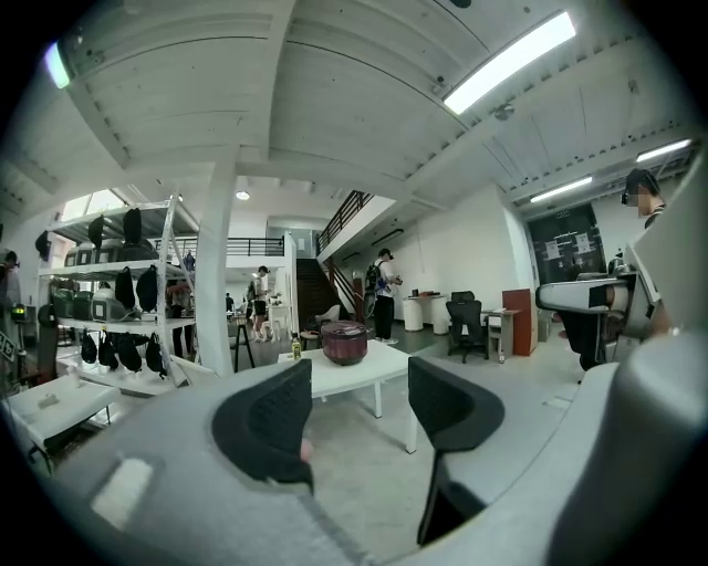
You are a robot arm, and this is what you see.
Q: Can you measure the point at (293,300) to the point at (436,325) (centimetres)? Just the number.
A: 288
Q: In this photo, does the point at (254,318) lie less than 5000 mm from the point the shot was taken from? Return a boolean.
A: True
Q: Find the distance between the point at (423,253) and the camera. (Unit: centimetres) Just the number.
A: 367
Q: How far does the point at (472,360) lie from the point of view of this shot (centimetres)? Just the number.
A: 209
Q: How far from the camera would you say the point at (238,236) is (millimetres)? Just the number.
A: 5432
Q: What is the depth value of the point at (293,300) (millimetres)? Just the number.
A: 3230
